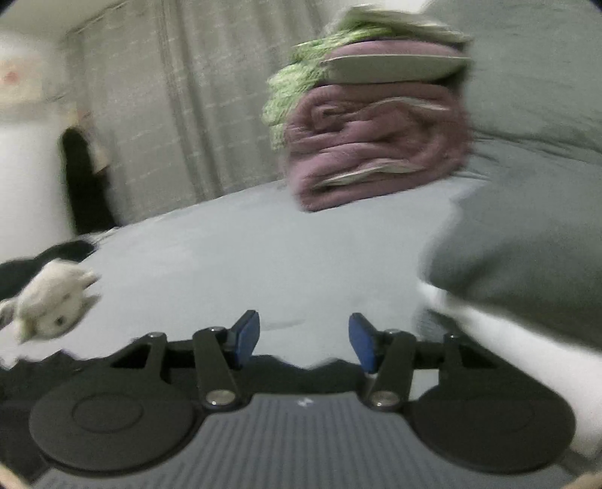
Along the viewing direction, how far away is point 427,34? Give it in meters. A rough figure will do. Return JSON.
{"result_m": 0.55}
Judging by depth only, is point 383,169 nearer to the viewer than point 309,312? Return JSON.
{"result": false}
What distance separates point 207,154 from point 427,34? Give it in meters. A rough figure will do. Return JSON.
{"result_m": 1.90}
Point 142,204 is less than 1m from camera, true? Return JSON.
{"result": false}
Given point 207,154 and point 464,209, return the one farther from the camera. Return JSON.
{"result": "point 207,154"}
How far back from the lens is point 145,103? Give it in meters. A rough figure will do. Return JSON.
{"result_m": 1.86}
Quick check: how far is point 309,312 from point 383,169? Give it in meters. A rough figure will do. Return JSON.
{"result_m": 0.48}
